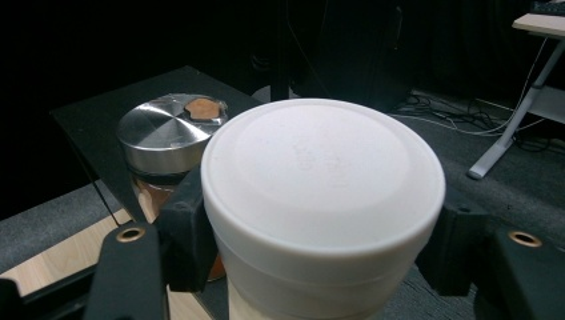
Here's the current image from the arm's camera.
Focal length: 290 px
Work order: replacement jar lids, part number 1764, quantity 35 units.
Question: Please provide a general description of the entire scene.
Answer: A black gripper holds a container with a round white lid in the foreground, while a container with a shiny metal lid stands behind it near a dark, flat surface. The background is mostly black, with a grey floor, some loose cables and part of a light-coloured table or desk frame at the right.

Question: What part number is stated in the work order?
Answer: Part number 1764

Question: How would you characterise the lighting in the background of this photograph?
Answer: Dim, with large dark areas

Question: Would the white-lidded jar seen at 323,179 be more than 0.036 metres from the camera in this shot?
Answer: Yes

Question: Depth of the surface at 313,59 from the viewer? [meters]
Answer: 1.72 metres from the camera.

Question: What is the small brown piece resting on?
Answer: The small brown piece is resting on top of the round, shiny metal lid.

